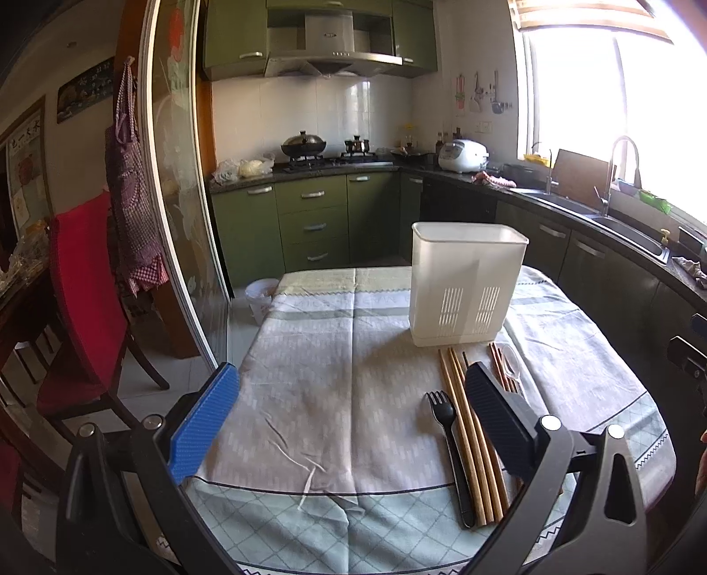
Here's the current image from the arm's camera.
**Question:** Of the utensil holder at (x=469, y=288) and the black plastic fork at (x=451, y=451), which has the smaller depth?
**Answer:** the black plastic fork

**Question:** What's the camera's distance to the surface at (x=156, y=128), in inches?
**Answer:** ~23.0 in

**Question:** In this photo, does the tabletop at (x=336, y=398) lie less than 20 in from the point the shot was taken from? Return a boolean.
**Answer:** true

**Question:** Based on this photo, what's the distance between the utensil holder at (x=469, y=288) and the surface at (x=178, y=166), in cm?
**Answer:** ~113.8 cm

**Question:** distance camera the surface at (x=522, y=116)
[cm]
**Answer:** ~122.5 cm

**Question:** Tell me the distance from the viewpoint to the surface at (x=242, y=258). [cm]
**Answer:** ~170.9 cm

